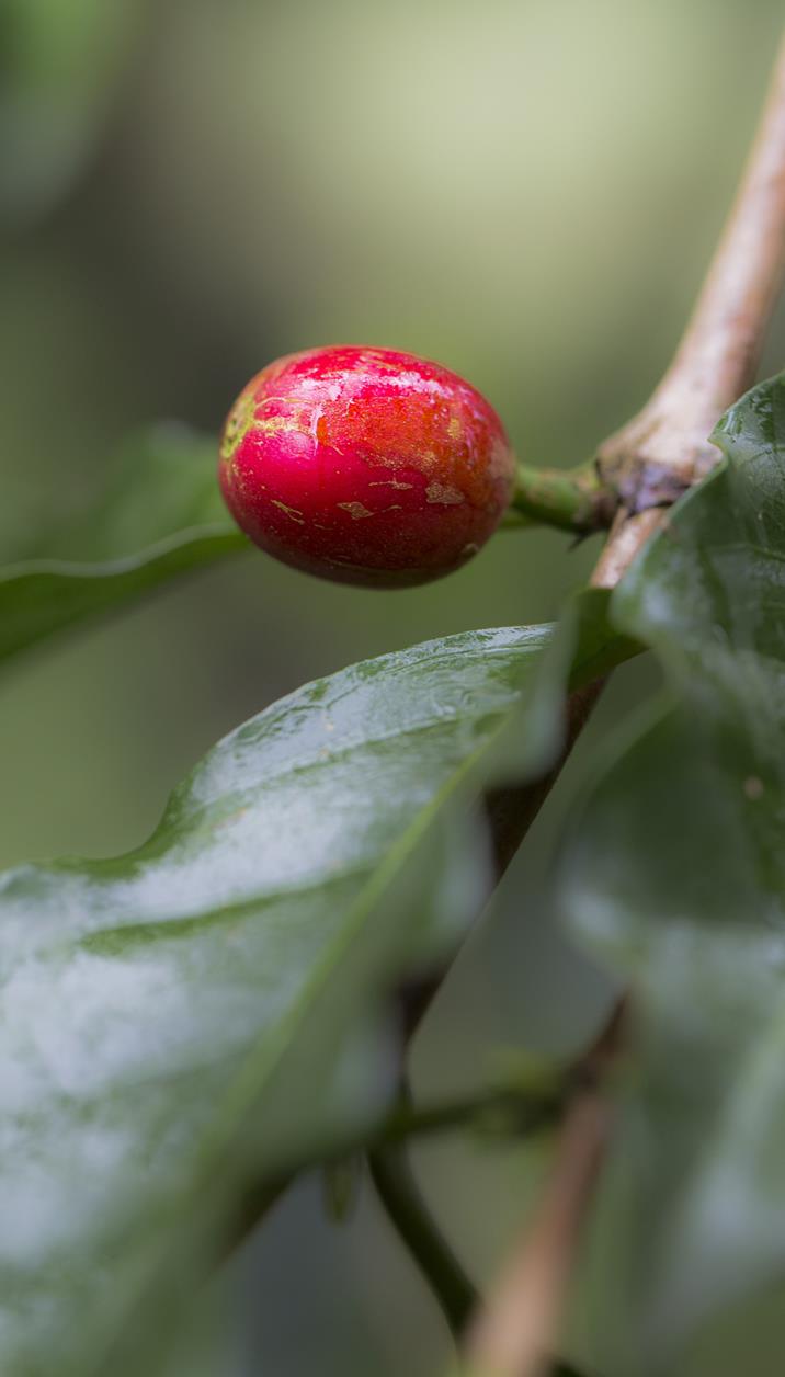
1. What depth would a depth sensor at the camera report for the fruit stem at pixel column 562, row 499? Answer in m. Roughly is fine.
It's 0.12 m away.
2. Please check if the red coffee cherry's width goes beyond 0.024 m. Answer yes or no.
No.
